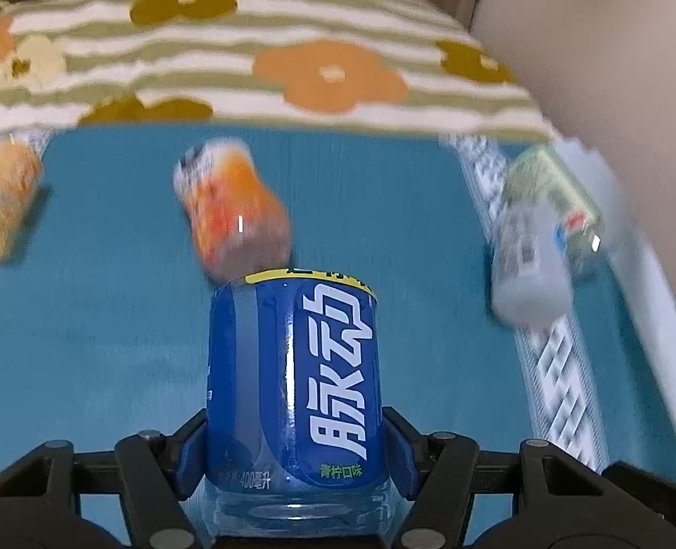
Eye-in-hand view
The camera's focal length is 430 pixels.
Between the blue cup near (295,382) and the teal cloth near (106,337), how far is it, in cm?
About 18.0 cm
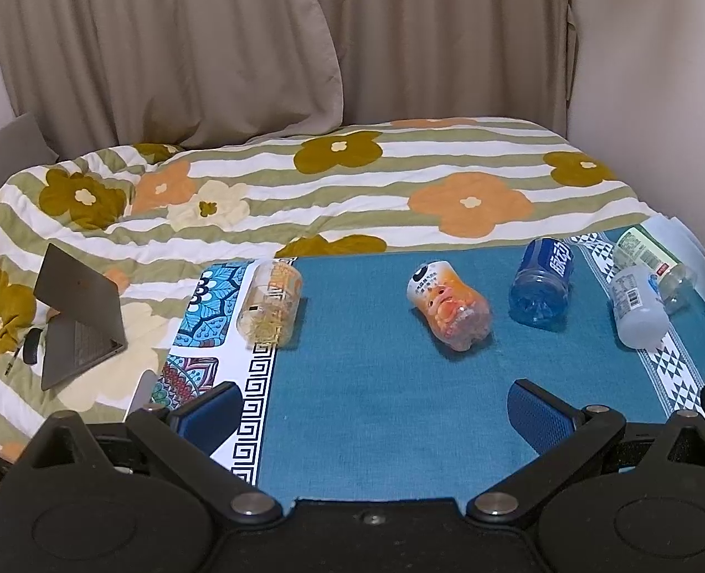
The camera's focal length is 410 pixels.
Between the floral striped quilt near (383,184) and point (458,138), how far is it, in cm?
About 35.1 cm
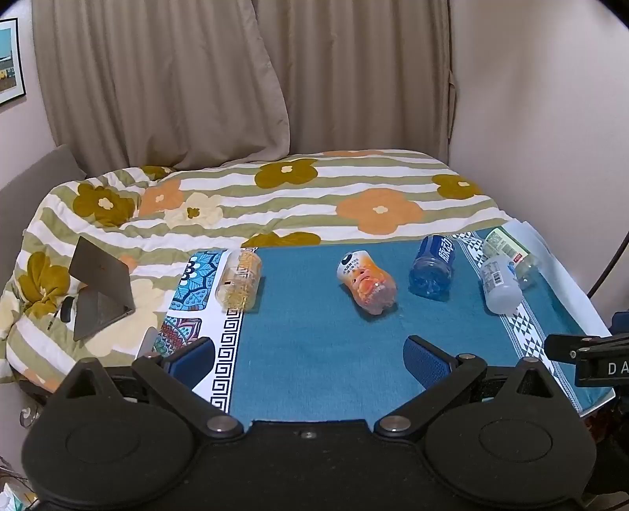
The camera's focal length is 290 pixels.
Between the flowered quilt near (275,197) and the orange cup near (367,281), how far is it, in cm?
About 76.5 cm
